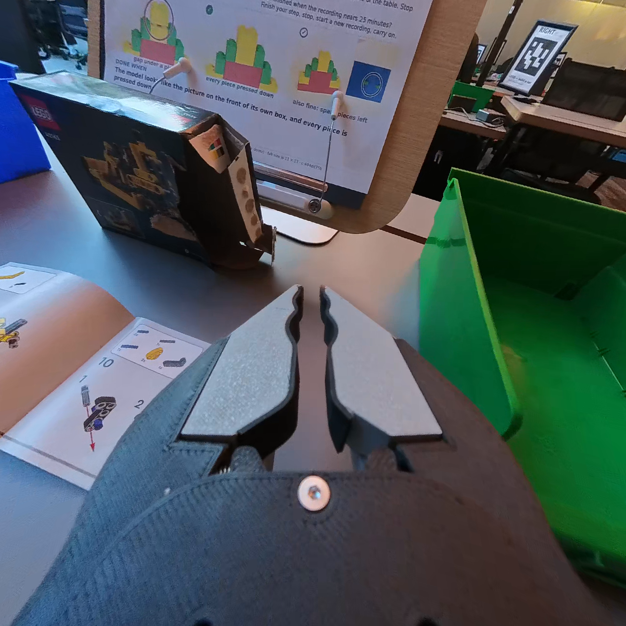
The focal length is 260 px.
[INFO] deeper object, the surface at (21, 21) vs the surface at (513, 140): the surface at (513, 140)
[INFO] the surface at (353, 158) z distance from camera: 23.5 cm
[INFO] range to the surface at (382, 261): 32.2 cm
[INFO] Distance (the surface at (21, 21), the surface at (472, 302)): 160.4 cm
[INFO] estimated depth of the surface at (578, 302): 30.8 cm
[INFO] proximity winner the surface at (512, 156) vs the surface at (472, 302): the surface at (472, 302)
